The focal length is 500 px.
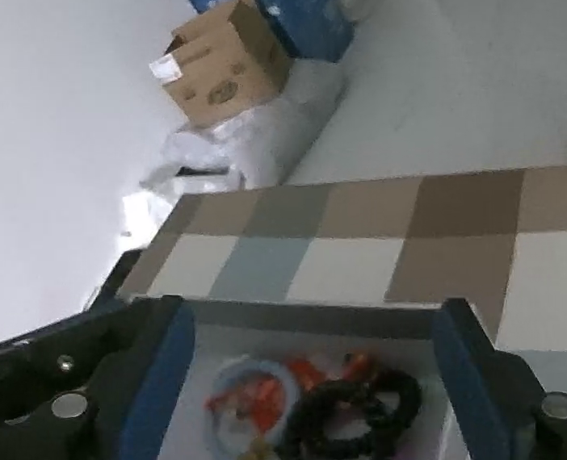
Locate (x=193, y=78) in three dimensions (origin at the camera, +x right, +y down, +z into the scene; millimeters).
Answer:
(-217, -355, 1133)

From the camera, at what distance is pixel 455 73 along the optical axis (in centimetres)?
106.2

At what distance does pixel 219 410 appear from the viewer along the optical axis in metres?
0.244

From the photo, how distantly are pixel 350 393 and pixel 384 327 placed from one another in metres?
0.031

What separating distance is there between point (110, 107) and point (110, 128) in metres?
0.052

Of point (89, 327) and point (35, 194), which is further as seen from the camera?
point (35, 194)

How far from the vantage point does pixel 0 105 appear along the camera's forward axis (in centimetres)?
94.2

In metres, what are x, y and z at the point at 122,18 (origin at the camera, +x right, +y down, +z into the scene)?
(-0.419, -0.528, 1.140)

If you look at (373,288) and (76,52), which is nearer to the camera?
(373,288)

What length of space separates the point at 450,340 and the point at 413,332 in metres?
0.076

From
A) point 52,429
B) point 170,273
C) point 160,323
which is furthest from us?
point 170,273

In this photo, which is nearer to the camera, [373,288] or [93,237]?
[373,288]

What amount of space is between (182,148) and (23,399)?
1150mm

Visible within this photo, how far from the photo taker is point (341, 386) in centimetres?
18.8

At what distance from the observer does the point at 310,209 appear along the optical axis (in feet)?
1.080

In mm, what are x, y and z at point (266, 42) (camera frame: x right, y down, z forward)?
(-45, -447, 1135)

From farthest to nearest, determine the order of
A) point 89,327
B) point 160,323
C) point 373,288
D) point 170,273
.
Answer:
point 170,273, point 373,288, point 89,327, point 160,323

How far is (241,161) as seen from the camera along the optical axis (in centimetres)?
113.1

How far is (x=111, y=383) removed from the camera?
85 millimetres

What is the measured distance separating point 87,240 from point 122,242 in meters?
0.094

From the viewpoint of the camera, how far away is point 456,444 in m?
0.128

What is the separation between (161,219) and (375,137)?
0.524m

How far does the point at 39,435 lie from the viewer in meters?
0.071
